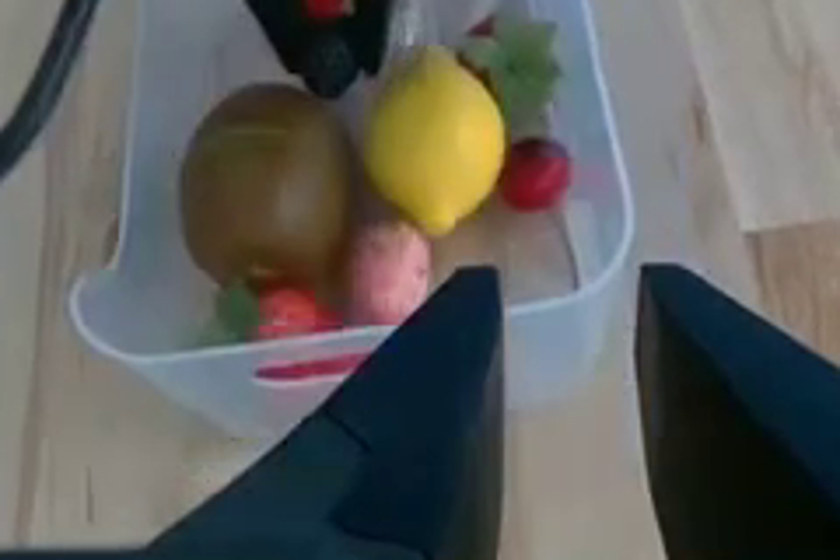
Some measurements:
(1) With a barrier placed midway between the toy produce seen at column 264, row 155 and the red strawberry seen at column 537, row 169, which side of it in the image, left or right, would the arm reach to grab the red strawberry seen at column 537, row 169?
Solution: Right.
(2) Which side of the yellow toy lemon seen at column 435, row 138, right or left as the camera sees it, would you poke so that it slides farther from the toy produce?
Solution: Left.
